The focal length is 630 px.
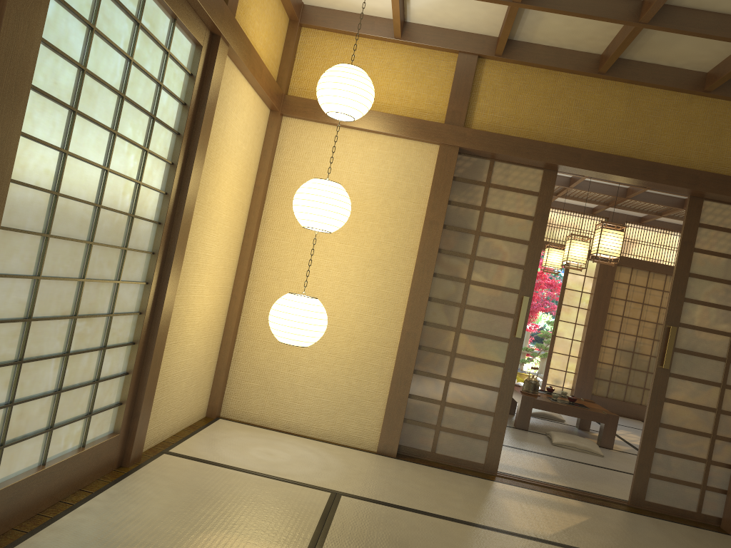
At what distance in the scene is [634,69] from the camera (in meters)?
4.37

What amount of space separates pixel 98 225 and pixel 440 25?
2936 millimetres

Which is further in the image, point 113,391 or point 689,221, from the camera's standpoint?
point 689,221

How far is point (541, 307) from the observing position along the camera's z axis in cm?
1347

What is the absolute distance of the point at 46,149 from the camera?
2.12 meters

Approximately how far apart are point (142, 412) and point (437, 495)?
175cm

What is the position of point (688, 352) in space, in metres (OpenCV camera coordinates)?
(2.28, 0.56, 4.46)

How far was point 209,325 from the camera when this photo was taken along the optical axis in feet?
13.6

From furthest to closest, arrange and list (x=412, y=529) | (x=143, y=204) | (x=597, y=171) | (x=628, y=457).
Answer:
(x=628, y=457), (x=597, y=171), (x=412, y=529), (x=143, y=204)

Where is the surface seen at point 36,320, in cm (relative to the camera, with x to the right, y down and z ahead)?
(-116, 17, 224)

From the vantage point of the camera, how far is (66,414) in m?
2.60

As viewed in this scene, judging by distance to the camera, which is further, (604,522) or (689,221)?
(689,221)

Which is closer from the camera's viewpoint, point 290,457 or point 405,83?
point 290,457

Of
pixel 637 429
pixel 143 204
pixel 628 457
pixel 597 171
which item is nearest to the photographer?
pixel 143 204

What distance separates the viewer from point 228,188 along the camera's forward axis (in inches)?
156

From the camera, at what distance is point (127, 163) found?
8.78ft

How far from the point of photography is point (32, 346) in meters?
2.26

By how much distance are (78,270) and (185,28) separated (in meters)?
1.24

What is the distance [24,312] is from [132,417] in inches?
45.8

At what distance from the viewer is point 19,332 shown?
2173 mm

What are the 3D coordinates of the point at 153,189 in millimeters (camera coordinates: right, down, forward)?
(-988, -395, 2955)

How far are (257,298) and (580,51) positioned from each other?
2.87 m

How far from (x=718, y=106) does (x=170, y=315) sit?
153 inches
